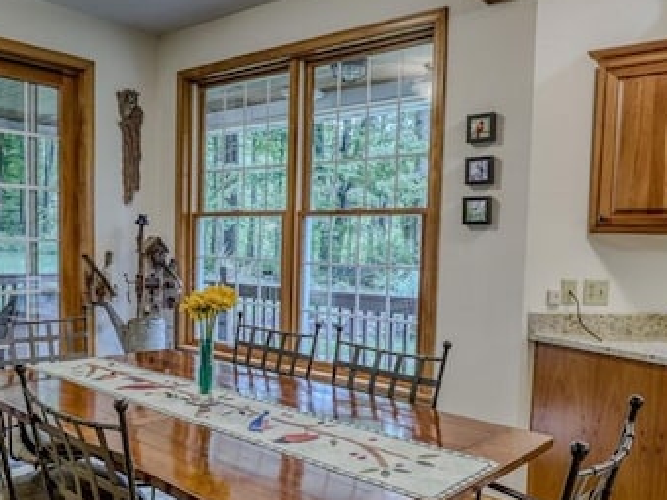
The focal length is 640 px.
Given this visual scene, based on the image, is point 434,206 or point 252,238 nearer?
point 434,206

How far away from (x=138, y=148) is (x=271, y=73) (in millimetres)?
1117

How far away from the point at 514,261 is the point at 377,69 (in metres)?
1.38

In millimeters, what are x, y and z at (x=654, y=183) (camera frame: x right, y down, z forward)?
(1368, -278, 3000)

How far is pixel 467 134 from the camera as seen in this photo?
3.28 m

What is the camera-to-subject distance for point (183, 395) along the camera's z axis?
90.0 inches

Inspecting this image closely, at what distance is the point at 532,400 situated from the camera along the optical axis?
3.11m

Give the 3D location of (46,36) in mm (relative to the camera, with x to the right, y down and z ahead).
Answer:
(-1830, -1358, 3995)

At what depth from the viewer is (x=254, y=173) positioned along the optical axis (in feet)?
14.1

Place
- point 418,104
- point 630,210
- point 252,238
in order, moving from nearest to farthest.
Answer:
point 630,210, point 418,104, point 252,238

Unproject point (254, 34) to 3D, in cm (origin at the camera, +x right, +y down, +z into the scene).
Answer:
(-52, -137, 418)

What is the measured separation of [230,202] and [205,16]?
48.8 inches

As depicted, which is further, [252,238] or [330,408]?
[252,238]

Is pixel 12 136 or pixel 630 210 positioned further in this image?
pixel 12 136

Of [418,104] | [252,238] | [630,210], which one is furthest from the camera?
[252,238]

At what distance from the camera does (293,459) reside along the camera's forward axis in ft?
5.53

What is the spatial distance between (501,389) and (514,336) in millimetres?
267

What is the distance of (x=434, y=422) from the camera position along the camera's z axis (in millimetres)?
2115

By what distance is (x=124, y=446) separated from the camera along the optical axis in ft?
4.27

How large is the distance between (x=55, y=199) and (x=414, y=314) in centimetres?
248

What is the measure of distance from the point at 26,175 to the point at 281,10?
6.30ft

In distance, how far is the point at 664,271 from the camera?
126 inches

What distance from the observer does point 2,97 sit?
3888 millimetres
